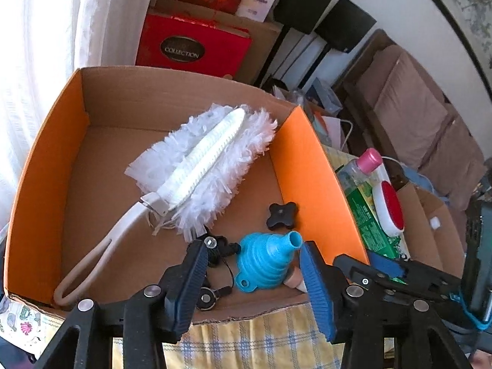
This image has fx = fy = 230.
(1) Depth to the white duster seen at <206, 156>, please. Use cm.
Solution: 25 cm from the camera.
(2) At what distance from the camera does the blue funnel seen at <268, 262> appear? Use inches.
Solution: 8 in.
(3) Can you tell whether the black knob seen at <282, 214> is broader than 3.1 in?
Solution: No.
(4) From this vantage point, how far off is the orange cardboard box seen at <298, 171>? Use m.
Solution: That's 0.30 m.
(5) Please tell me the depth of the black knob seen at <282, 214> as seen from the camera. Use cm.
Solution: Roughly 28 cm.
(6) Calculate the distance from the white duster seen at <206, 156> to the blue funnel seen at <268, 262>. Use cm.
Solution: It comes to 13 cm.
